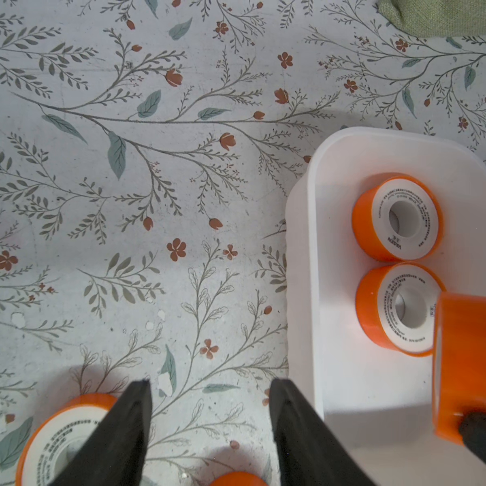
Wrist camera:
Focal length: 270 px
fingertip distance (the orange roll at column 397, row 213) = 0.235 metres
hand lateral shift for the orange spool at column 480, row 355 = right by 0.116 metres
forward end effector travel left to the orange spool at column 480, row 355 = 0.023 metres
